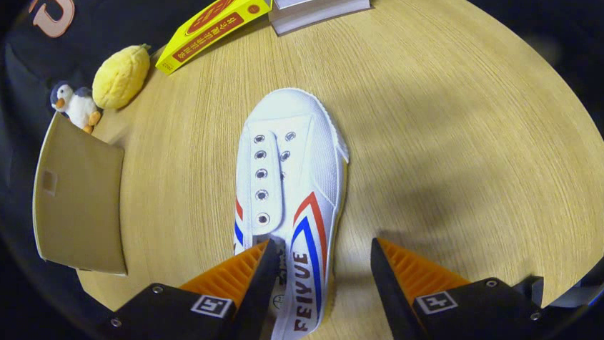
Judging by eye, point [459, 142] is 6.4 inches from the camera.
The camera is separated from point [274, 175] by 6.5 inches.
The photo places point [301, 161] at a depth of 6.5 inches.
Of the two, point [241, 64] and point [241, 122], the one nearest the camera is point [241, 122].
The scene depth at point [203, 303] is 2.8 inches.
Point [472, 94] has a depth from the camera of 6.8 inches.
